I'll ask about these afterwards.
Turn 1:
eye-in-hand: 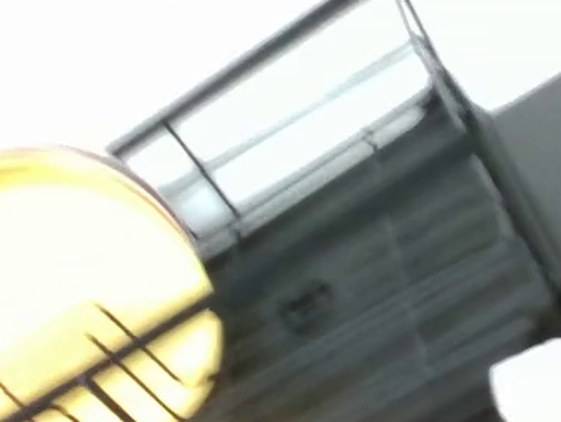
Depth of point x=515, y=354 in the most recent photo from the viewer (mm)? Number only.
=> 415
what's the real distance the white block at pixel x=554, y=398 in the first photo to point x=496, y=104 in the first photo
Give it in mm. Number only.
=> 330
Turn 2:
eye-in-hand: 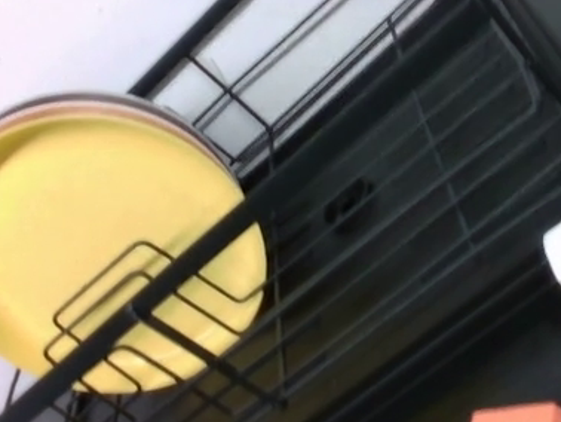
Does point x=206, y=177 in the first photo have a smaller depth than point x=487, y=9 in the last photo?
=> No
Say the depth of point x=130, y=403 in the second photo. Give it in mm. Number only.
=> 592
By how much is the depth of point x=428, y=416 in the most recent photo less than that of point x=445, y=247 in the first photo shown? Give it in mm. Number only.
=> 109
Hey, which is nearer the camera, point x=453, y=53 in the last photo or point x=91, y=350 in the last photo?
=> point x=453, y=53 in the last photo
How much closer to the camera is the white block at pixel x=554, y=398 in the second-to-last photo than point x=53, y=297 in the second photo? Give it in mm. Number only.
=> 184
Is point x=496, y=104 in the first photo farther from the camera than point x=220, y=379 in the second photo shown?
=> Yes
